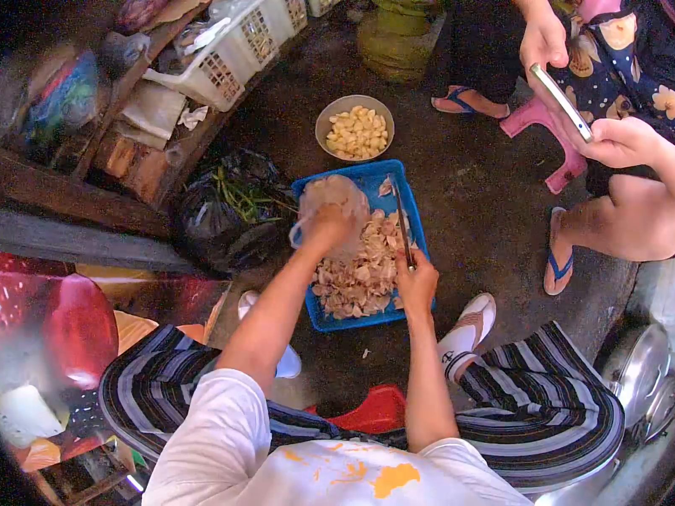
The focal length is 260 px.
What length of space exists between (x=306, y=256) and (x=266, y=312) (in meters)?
0.10

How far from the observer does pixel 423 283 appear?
0.40 m

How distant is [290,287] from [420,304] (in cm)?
20.3

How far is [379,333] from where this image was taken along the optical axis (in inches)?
23.89

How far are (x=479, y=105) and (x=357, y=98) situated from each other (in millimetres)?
365

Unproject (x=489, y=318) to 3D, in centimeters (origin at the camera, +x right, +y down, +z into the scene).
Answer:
(36.6, 16.3, 54.0)

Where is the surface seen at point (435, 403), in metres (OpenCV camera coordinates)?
(0.136, 0.218, 0.309)

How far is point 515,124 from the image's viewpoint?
0.57m

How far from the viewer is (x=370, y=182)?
24.05 inches

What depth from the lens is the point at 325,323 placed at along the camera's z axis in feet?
1.96

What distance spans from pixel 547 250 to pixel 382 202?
0.49 metres

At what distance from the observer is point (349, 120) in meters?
0.60

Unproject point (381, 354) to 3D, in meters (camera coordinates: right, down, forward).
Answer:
(0.105, 0.248, 0.591)

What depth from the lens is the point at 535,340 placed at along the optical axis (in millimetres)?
312

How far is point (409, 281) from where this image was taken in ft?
1.36

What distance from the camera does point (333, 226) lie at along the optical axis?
0.42 meters
